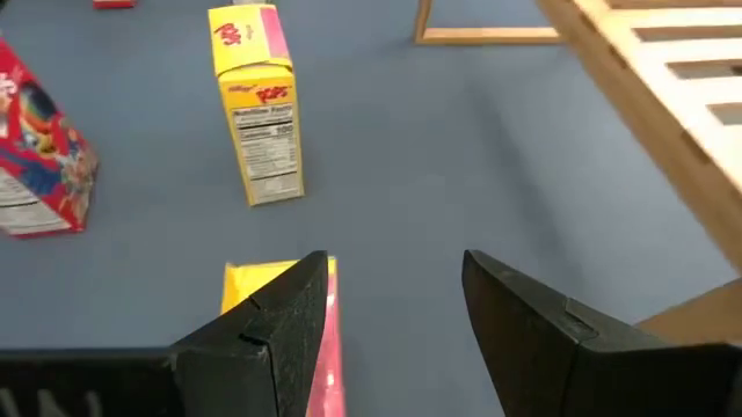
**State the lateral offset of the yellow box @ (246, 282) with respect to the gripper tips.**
Left by 2.2 in.

